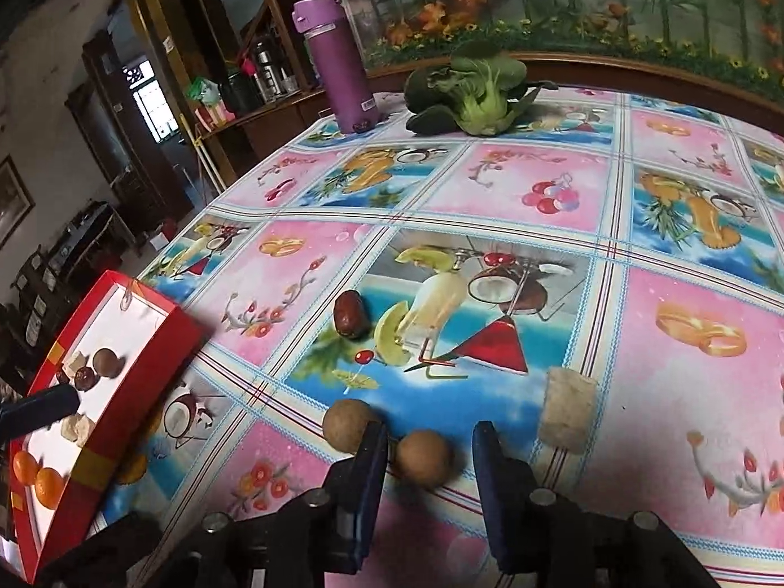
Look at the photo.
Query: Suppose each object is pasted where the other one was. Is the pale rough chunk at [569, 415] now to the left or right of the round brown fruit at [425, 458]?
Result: Left
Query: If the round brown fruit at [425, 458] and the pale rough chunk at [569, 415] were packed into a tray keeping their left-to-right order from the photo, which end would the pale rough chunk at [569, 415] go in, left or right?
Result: Right
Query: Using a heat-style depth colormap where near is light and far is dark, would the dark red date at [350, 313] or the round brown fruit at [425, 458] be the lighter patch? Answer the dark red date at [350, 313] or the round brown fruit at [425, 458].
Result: The round brown fruit
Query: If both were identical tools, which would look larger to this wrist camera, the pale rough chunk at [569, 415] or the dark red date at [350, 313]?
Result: The pale rough chunk
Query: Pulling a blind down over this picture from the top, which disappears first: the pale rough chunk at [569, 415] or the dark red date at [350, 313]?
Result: The dark red date
